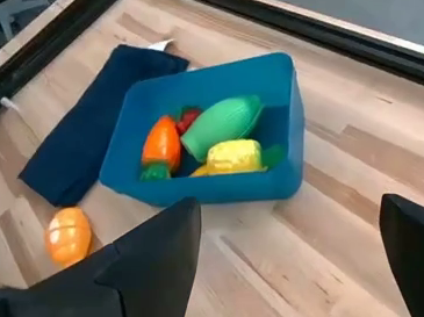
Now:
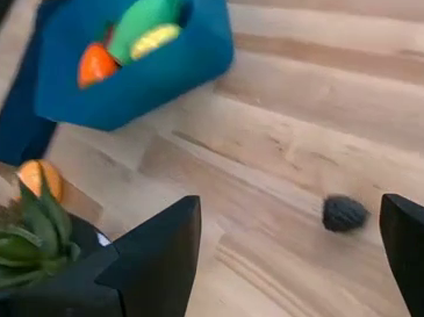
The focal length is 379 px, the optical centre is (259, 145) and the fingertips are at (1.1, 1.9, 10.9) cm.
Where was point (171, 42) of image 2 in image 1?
[257, 171]
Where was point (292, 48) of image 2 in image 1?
[356, 201]
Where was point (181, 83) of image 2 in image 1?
[244, 196]
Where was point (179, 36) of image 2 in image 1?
[266, 168]
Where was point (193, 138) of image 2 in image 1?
[242, 253]
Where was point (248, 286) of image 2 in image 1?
out of view
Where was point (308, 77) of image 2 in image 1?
[367, 239]
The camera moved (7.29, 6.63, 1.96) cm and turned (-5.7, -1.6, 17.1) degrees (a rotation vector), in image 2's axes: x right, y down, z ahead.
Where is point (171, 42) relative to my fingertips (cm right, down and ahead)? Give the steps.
Match in image 1: (257, 171)
Lens distortion: small
With the camera's turn undone = (257, 171) rotated by (5.7, 1.6, -17.1) degrees = (270, 132)
Disparity in x = 270 - 171 = 99 px
Pixels from centre = 270 - 259 = 11 px
Depth = (focal length * move right - pixels from centre * move ahead) / disparity = (379 * 7.29 - 11 * 1.96) / 99 = (2762.91 - 21.56) / 99 = 2741.35 / 99 = 27.7 cm
Right of the camera = (x - centre x) * depth / focal length = (171 - 259) * 27.7 / 379 = -6.4 cm
Down from the camera = (y - centre y) * depth / focal length = (42 - 145) * 27.7 / 379 = -7.5 cm
Offset = (right, down, depth) - fingertips = (-6.4, -7.5, 27.7) - (1.1, 1.9, 10.9) = (-7.5, -9.4, 16.8) cm
Between the fingers? no
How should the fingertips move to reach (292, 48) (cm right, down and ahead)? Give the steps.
Match in image 1: (356, 201)
Lens distortion: small
With the camera's turn undone = (356, 201) rotated by (5.7, 1.6, -17.1) degrees = (373, 131)
Disparity in y = 131 - 48 = 83 px
Pixels from centre = 131 - 145 = -14 px
Depth = (focal length * move down - pixels from centre * move ahead) / disparity = (379 * 6.63 - (-14) * 1.96) / 83 = (2512.77 - (-27.44)) / 83 = 2540.21 / 83 = 30.6 cm
Right of the camera = (x - centre x) * depth / focal length = (292 - 259) * 30.6 / 379 = 2.7 cm
Down from the camera = (y - centre y) * depth / focal length = (48 - 145) * 30.6 / 379 = -7.8 cm
Offset = (right, down, depth) - fingertips = (2.7, -7.8, 30.6) - (1.1, 1.9, 10.9) = (1.6, -9.7, 19.7) cm
Between the fingers? no
